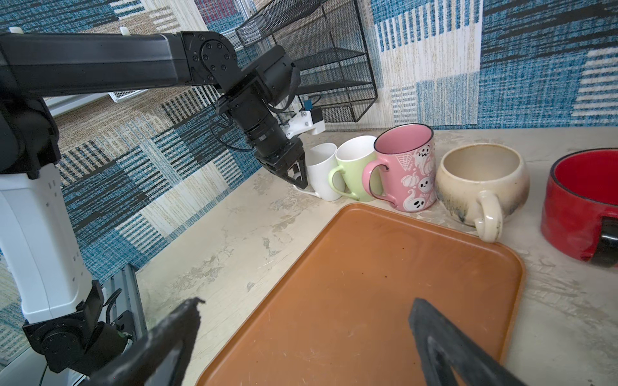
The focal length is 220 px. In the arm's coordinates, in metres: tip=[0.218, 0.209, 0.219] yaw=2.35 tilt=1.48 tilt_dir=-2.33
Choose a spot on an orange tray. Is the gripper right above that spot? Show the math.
Orange tray: pixel (327, 331)
Going straight down, the gripper lands: below the picture
Error right in the picture ≈ -0.046 m
Error up in the picture ≈ 0.094 m
Picture right, in the arm's axes = (cos(yaw), sin(yaw)) = (cos(2.35), sin(2.35)) = (-0.703, 0.711)
Picture up, in the arm's axes = (-sin(yaw), cos(yaw)) = (-0.711, -0.703)
Move = error right × picture right + error up × picture up = -0.046 × (-0.703, 0.711) + 0.094 × (-0.711, -0.703) = (-0.034, -0.099) m
Goal = tip + move = (0.218, 0.209) + (-0.034, -0.099) = (0.184, 0.110) m
Distance to move = √((-0.034)² + (-0.099)²) = 0.105 m
Lined up (within 0.02 m)? 0.105 ≥ 0.02, so no
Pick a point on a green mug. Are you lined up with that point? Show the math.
Green mug: pixel (357, 148)
Going straight down, the gripper lands: below the picture
Error right in the picture ≈ 0.077 m
Error up in the picture ≈ 0.360 m
Picture right, in the arm's axes = (cos(yaw), sin(yaw)) = (cos(2.35), sin(2.35)) = (-0.703, 0.711)
Picture up, in the arm's axes = (-sin(yaw), cos(yaw)) = (-0.711, -0.703)
Move = error right × picture right + error up × picture up = 0.077 × (-0.703, 0.711) + 0.360 × (-0.711, -0.703) = (-0.310, -0.198) m
Goal = tip + move = (0.218, 0.209) + (-0.310, -0.198) = (-0.092, 0.011) m
Distance to move = √((-0.310)² + (-0.198)²) = 0.368 m
Lined up (within 0.02 m)? 0.368 ≥ 0.02, so no
